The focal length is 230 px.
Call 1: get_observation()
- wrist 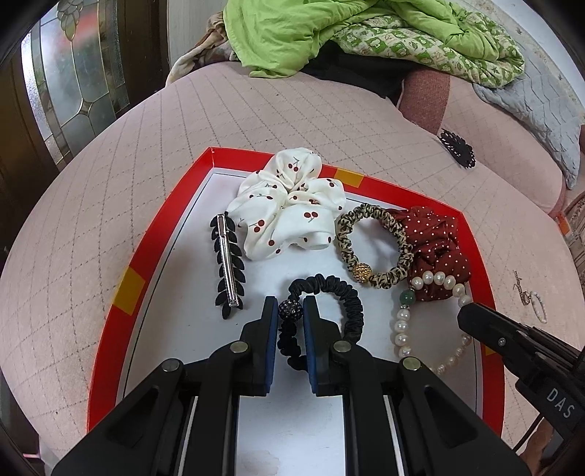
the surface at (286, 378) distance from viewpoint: 11 cm.
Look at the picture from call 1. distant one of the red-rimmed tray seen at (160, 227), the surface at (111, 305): The red-rimmed tray seen at (160, 227).
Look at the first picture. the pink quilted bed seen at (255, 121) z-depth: 27 cm.
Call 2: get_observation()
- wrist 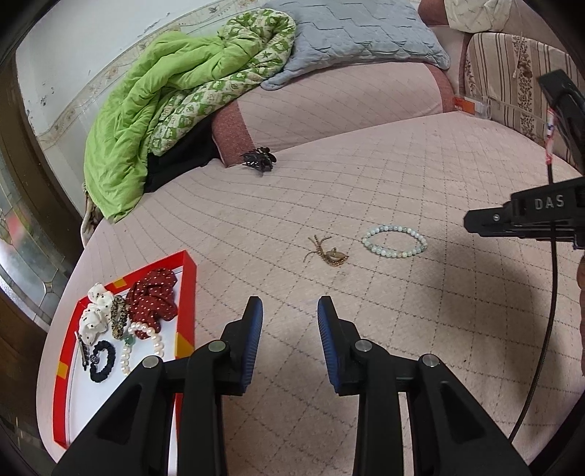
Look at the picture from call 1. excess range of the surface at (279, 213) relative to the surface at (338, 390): 6 cm.
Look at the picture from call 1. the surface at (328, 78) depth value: 40 cm.
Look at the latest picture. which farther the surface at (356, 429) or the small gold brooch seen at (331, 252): The small gold brooch seen at (331, 252).
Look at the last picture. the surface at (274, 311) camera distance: 21 cm.
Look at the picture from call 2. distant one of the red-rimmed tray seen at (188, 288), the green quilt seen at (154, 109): The green quilt.
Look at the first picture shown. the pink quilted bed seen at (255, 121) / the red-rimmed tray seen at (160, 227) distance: 22 cm.
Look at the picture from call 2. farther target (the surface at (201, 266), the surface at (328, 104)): The surface at (328, 104).
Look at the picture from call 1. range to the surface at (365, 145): 28 cm.
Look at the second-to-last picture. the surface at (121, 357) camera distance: 9 cm.
